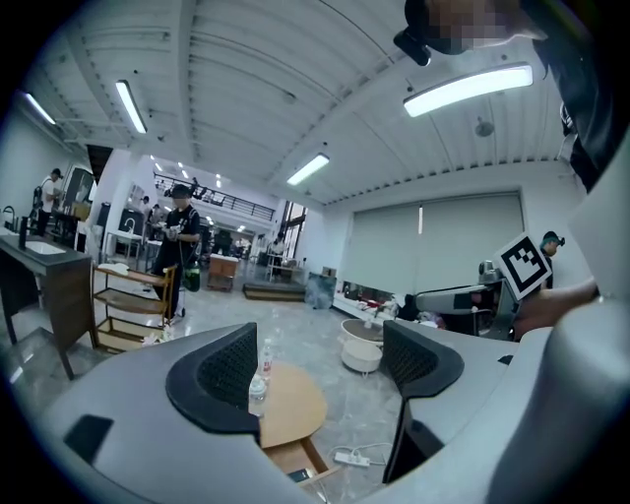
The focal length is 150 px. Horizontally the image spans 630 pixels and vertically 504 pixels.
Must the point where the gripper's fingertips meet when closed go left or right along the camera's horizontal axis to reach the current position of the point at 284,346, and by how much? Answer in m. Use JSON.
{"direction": "left", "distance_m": 0.429}

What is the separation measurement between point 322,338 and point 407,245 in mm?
2236

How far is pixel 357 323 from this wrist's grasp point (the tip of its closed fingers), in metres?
1.829

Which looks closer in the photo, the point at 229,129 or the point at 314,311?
the point at 229,129

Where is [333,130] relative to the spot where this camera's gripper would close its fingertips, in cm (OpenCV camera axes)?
(17.6, -172.8, 161.8)

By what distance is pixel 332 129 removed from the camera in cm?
171.0

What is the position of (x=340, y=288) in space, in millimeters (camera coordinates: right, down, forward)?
(502, 932, 3614)

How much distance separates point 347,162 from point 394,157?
0.788 meters

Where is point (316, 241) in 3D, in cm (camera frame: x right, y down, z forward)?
(-10.3, -30.1, 459.8)

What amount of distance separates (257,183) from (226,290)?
2664 mm

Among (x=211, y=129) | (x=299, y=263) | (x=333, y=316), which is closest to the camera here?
(x=211, y=129)

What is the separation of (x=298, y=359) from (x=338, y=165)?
300.4 cm

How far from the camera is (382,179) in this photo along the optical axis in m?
2.620

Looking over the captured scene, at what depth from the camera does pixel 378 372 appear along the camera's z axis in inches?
51.47

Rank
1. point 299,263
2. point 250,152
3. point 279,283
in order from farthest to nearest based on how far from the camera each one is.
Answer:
point 299,263 > point 279,283 > point 250,152

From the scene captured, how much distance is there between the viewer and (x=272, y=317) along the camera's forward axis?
233.3 cm

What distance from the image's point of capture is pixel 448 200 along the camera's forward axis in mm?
2106

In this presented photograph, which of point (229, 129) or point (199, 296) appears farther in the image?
point (199, 296)

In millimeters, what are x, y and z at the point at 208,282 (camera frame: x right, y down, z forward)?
(-2439, 672, 2789)

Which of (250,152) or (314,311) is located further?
(314,311)

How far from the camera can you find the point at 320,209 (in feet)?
14.593

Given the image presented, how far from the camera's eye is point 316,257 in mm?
4434

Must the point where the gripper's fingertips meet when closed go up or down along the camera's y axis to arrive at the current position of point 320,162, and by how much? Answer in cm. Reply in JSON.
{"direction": "up", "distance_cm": 137.2}

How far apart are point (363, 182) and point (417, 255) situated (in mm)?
1800

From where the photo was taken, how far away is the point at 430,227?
7.633 ft

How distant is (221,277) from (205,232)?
5.231 feet

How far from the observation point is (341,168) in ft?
8.455
